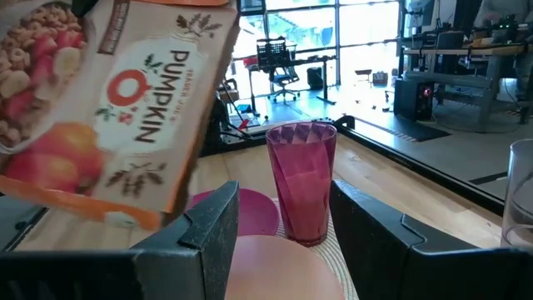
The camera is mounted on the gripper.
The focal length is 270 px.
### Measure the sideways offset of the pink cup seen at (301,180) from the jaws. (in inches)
1.4 in right

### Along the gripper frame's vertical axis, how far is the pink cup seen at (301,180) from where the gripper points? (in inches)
3.9 in down

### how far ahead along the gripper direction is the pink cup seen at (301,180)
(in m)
0.210 m

